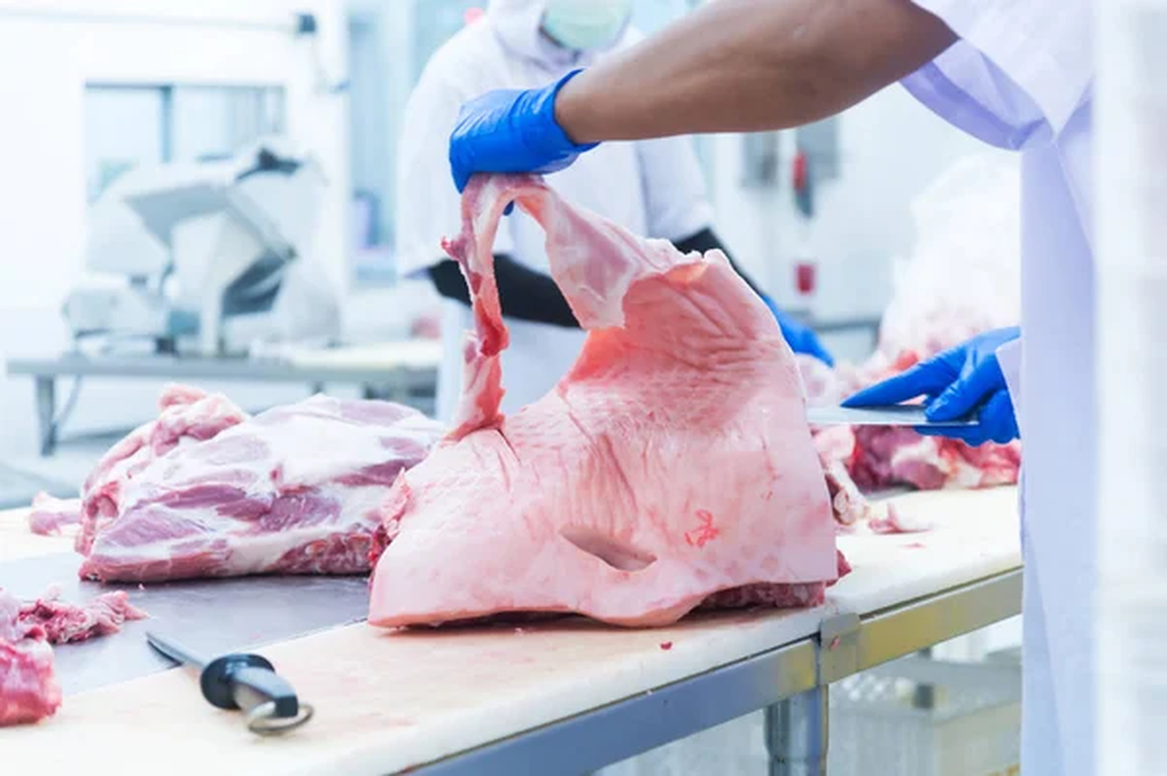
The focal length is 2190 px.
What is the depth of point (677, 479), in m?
2.822
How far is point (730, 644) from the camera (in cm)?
272.9
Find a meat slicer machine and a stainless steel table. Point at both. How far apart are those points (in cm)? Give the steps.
Meat slicer machine: pixel (209, 257), depth ≈ 473.3 cm
Stainless steel table: pixel (218, 370), depth ≈ 483.3 cm
Difference across the image ≈ 24.3 cm
Depth difference = 483.3 − 473.3 = 10.0 cm
Distance = √(difference across the image² + depth difference²) = √(24.3² + 10.0²) = 26.3 cm
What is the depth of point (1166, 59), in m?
2.000
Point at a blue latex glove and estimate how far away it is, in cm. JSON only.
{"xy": [955, 389], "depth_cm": 302.8}
